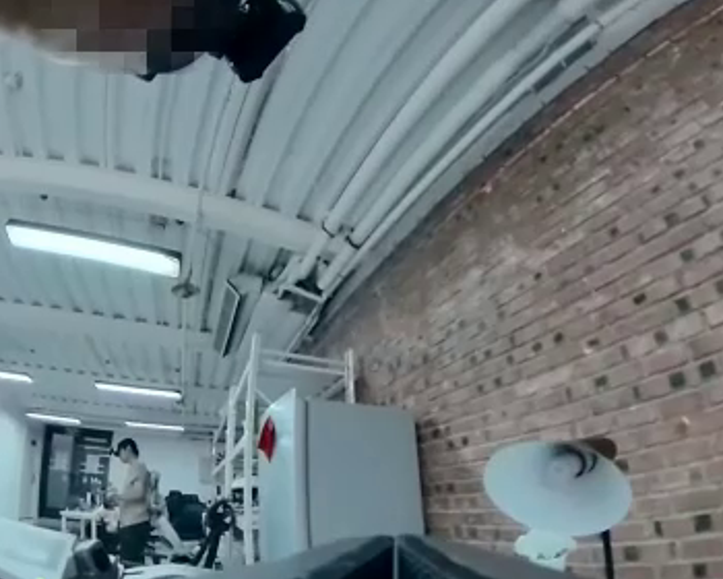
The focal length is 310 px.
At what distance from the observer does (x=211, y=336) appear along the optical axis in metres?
3.257

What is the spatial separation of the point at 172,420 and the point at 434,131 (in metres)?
5.063

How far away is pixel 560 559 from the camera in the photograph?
0.391 m

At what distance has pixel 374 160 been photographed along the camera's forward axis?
4.622ft

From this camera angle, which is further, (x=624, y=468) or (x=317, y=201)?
(x=317, y=201)

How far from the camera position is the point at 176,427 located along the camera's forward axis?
4242mm

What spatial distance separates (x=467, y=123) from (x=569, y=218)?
622 mm

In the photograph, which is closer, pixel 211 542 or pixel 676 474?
pixel 676 474

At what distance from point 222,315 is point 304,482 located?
2028mm

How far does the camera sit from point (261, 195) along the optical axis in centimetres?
199.2

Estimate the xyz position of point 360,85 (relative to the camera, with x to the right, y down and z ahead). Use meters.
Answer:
(-0.022, -0.996, 1.482)

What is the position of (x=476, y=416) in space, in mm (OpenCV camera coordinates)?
(419, 452, 1018)

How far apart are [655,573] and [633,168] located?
1.146 metres

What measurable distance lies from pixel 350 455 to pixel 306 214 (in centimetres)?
159.3

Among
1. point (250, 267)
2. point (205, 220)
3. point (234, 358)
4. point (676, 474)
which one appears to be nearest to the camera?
point (676, 474)

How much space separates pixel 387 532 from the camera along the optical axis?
0.889 meters

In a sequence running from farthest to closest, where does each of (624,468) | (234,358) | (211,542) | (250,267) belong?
(234,358)
(250,267)
(211,542)
(624,468)

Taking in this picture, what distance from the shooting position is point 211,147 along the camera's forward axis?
1476 mm

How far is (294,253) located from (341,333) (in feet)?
2.322

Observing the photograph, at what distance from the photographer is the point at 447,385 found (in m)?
1.193

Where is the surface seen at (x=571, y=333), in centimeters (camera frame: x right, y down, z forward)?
(62.4, 10.6, 80.9)

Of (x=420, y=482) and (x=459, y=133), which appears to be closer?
(x=420, y=482)

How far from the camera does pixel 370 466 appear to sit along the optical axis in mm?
1002
